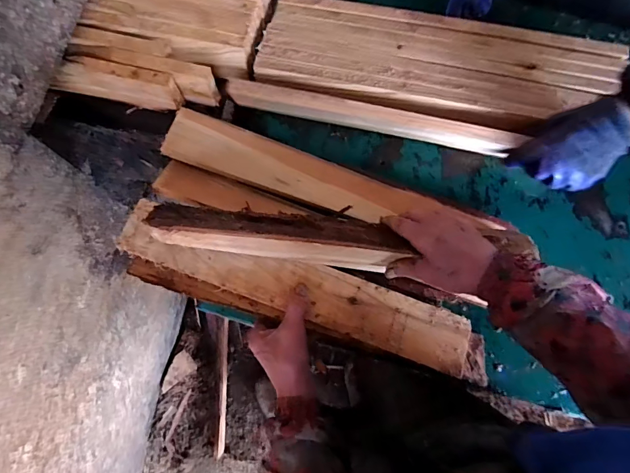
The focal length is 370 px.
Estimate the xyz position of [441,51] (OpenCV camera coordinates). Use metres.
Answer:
(0.187, -0.274, 0.555)

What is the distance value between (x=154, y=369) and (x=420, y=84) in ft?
3.401

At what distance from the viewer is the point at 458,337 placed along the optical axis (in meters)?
0.475

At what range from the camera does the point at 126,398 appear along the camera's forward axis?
2.966 ft

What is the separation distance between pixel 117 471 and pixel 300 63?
105.6 cm

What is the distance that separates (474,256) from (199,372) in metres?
1.152

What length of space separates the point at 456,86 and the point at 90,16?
0.524 m

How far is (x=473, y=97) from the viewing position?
0.540 m

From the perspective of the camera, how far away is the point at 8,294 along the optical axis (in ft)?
1.494

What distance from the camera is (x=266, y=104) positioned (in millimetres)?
550

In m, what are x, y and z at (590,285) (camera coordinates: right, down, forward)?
(0.281, 0.050, 0.388)

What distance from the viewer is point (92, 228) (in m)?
0.606

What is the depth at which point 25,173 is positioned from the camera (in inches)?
17.48

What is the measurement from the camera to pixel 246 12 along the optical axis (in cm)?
52.1

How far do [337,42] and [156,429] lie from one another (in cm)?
119.7

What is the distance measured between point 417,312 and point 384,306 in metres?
0.043

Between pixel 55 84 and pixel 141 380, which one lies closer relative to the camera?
pixel 55 84

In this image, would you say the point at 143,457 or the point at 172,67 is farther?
the point at 143,457

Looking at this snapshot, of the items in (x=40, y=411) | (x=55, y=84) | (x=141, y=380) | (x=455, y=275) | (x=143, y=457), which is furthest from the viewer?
(x=143, y=457)

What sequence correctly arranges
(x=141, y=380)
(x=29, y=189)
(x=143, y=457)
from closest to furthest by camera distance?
(x=29, y=189), (x=141, y=380), (x=143, y=457)

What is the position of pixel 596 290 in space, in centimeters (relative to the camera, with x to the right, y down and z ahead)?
(28.7, 5.5, 38.8)

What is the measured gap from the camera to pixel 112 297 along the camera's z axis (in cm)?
73.3

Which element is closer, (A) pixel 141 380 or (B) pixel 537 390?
(B) pixel 537 390
